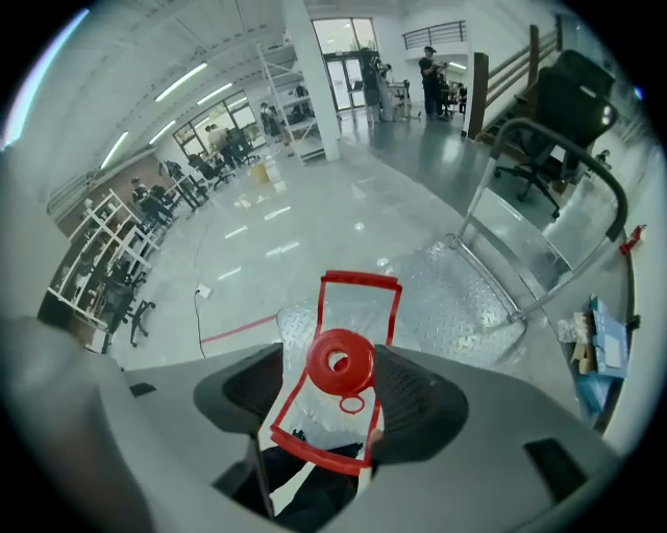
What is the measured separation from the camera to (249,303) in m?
1.046

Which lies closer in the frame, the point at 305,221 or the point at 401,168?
the point at 401,168

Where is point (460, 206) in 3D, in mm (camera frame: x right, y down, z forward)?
(741, -363, 730)

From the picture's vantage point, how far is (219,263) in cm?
138.6

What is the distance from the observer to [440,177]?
93.8 centimetres

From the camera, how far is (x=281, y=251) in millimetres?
1262

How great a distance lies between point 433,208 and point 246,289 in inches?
57.41

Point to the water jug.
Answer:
(348, 322)

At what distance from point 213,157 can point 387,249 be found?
4.969m

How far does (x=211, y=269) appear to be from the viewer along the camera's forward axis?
1380 millimetres

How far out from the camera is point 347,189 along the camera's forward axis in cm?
158.2

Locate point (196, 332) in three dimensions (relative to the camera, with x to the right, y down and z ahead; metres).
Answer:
(-1.104, 0.518, 0.999)

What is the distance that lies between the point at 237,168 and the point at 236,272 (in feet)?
14.543

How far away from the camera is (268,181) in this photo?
2.296 meters

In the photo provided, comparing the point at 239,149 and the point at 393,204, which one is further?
the point at 239,149

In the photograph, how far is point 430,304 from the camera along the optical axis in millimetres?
600

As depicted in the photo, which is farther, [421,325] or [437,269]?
[437,269]

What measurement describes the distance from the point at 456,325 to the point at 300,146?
11.624ft
